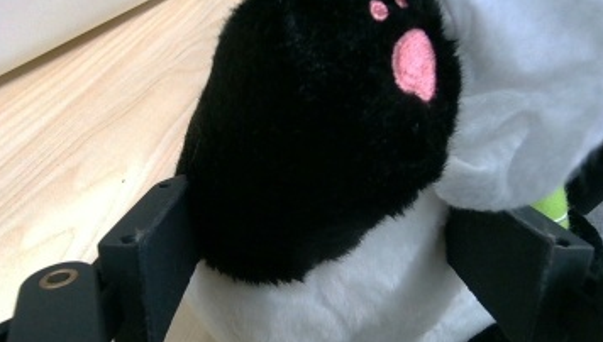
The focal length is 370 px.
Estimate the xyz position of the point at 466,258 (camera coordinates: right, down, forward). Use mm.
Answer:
(39, 21, 88)

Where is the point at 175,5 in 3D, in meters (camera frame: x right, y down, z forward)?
(-0.097, -0.127, 0.278)

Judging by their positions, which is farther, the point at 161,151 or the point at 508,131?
the point at 161,151

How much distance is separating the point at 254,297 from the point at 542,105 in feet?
0.263

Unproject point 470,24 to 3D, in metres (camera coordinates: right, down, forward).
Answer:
(0.032, -0.028, 0.071)

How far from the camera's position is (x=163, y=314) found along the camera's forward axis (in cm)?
7.4

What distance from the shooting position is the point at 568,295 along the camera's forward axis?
0.222 ft

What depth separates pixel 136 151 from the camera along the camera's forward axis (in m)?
0.203

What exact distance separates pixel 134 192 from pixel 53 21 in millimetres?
117

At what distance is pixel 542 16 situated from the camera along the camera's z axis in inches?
3.12

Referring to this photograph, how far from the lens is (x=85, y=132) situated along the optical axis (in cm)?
20.3

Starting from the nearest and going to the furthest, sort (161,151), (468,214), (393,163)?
1. (393,163)
2. (468,214)
3. (161,151)

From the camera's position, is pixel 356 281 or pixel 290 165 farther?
pixel 356 281

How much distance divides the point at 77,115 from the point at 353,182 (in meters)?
0.202

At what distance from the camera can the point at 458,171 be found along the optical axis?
0.077m

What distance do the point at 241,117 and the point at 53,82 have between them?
0.210 m

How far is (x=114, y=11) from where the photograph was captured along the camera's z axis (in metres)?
0.242

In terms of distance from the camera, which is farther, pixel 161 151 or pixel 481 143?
pixel 161 151

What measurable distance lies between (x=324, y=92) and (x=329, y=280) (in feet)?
0.157

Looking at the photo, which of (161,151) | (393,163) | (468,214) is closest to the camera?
(393,163)

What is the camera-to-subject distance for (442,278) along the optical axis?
9.4cm

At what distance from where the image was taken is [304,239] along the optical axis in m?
0.078

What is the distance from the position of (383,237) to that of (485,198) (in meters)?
0.024
